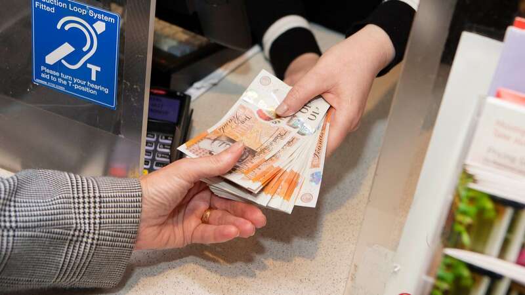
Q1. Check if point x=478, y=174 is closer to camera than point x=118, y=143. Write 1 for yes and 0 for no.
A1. 1

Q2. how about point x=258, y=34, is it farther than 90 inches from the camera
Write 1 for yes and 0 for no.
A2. 0

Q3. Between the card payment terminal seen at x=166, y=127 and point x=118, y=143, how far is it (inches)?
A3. 4.5

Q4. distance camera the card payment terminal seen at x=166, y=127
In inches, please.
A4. 44.0

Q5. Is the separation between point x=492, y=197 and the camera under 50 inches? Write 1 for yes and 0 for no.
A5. 1

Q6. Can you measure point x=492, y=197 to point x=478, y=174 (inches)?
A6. 0.9

